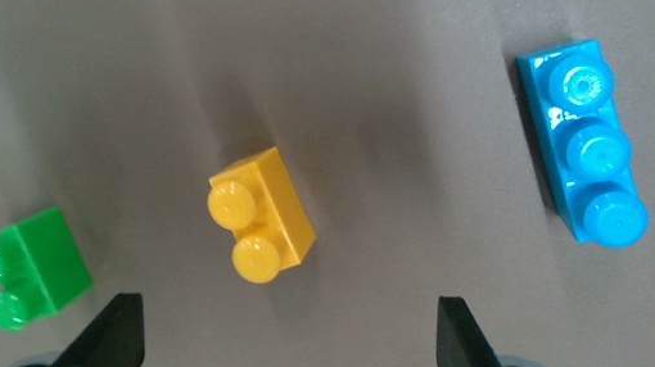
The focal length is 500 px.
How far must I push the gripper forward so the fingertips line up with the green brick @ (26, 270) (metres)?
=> In the pointing direction, the distance still to close between the jaws and the green brick @ (26, 270) is 0.148 metres.
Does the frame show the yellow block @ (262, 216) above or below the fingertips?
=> In the frame, the yellow block @ (262, 216) is above the fingertips.
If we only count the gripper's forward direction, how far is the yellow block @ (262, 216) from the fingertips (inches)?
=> Along where the gripper points, the separation between its tips and the yellow block @ (262, 216) is 4.1 inches.
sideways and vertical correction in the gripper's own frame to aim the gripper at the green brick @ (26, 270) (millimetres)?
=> To line the gripper up with the green brick @ (26, 270) in its own frame, it should move 180 millimetres to the left and 48 millimetres down.
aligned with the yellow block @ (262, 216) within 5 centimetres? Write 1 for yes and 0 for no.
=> 1
